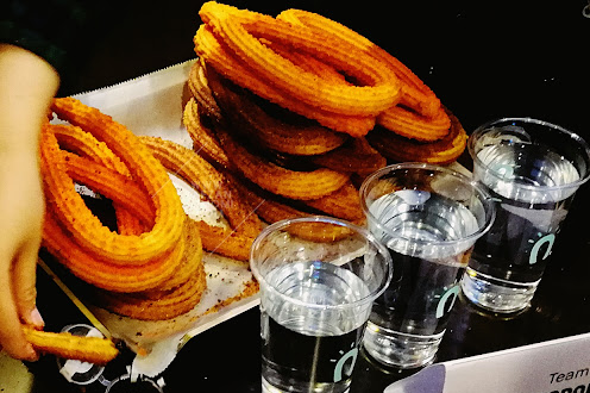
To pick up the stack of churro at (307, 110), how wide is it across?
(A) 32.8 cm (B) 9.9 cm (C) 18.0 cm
(C) 18.0 cm
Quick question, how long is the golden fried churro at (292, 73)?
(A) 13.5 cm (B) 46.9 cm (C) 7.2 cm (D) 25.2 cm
(A) 13.5 cm
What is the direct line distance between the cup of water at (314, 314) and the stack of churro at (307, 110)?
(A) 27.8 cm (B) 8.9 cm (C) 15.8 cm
(C) 15.8 cm
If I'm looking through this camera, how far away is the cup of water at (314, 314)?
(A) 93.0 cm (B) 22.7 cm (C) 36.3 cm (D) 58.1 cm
(D) 58.1 cm
